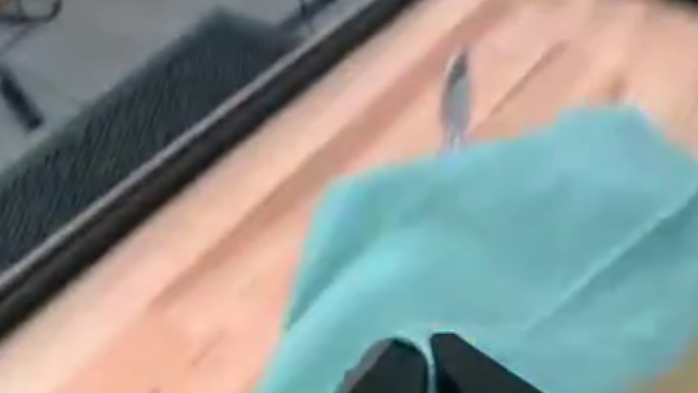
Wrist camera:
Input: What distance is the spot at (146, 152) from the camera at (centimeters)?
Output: 83.9 cm
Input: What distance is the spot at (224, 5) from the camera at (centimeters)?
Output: 223.3 cm
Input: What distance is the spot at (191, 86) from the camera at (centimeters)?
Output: 93.0 cm
